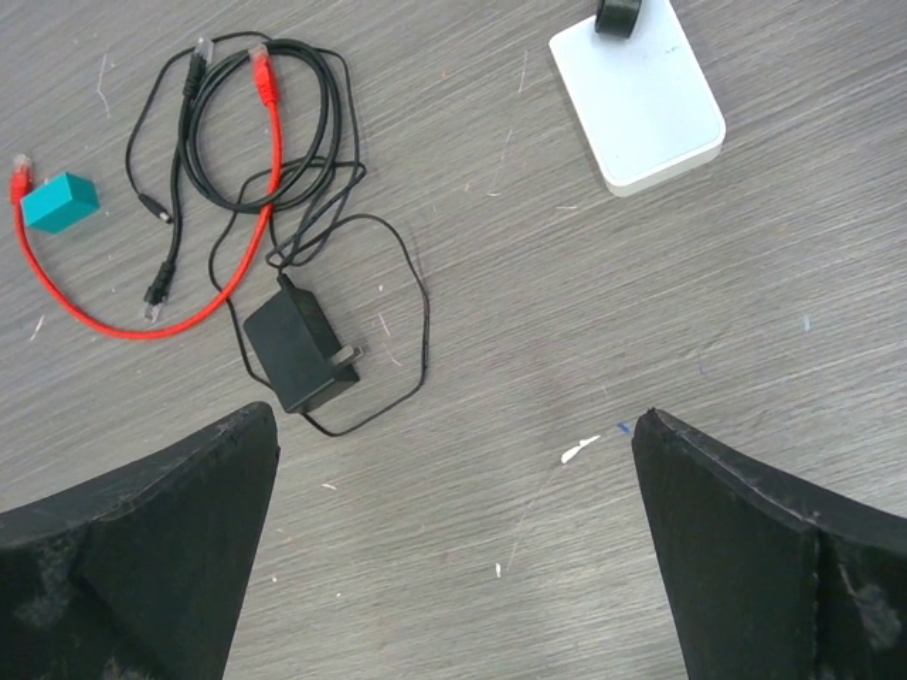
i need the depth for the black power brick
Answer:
About 38.7 centimetres.
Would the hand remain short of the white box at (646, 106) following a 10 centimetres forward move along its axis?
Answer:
Yes.
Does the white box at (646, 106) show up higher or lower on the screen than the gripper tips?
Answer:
Higher.
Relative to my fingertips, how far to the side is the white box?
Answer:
Right 10.6 centimetres.
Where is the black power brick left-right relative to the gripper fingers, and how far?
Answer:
Left 9.9 centimetres.
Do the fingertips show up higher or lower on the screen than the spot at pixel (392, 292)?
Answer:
Lower.
